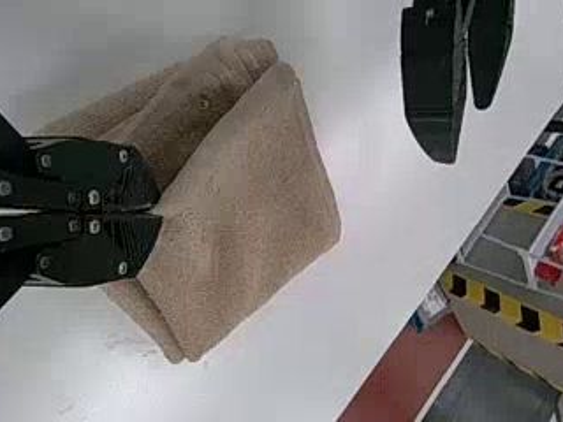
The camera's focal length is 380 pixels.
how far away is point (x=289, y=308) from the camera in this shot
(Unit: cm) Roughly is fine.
41 centimetres.
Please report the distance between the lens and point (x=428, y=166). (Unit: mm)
481 millimetres.
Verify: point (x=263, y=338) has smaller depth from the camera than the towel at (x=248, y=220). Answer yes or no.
No.
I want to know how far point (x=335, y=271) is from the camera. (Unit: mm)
434 millimetres.
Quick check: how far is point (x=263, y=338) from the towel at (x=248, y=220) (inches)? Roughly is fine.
6 inches.
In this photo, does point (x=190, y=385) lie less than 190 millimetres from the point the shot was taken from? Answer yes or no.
No.
